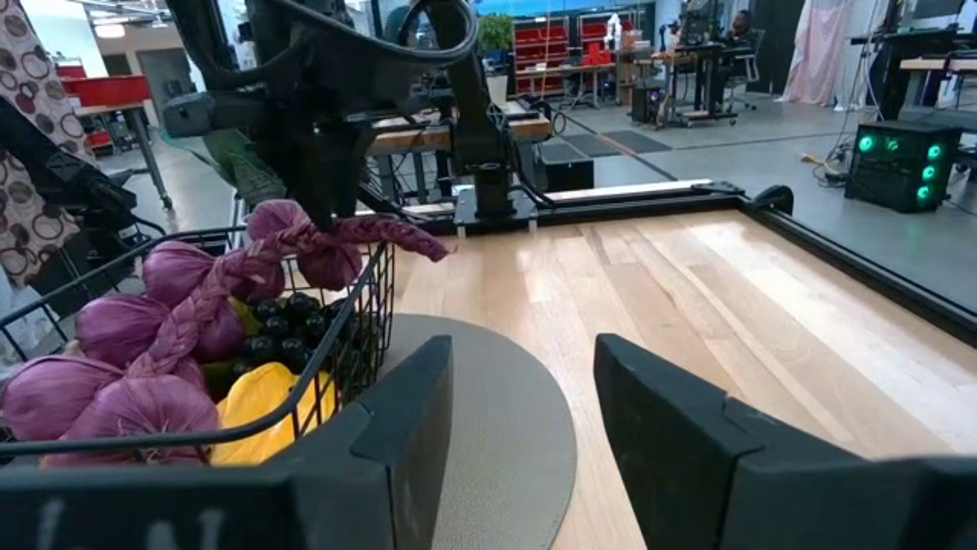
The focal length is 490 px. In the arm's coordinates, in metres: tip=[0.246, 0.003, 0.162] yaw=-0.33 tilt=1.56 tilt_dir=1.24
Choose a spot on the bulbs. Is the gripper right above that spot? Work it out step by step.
Bulbs: at (124, 330)
Going straight down, the gripper lands: below the picture
Error right in the picture ≈ -0.220 m
Error up in the picture ≈ 0.146 m
Picture right, in the arm's axes = (cos(yaw), sin(yaw)) = (cos(-0.33), sin(-0.33)) = (0.946, -0.324)
Picture up, in the arm's axes = (-sin(yaw), cos(yaw)) = (0.324, 0.946)
Move = error right × picture right + error up × picture up = -0.220 × (0.946, -0.324) + 0.146 × (0.324, 0.946) = (-0.161, 0.209) m
Goal = tip + move = (0.246, 0.003) + (-0.161, 0.209) = (0.085, 0.212) m
Length of the move = √((-0.161)² + 0.209²) = 0.264 m
Lined up (within 0.02 m)? 0.264 ≥ 0.02, so no
